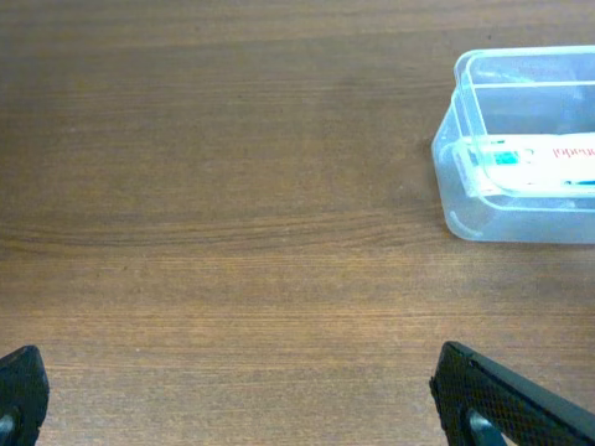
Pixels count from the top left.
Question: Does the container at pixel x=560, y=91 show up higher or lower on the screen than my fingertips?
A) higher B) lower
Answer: A

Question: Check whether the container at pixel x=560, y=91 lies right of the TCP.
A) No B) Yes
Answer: B

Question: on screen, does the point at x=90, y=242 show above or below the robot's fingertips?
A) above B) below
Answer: A

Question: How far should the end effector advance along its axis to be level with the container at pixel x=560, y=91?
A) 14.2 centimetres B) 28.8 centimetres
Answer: B

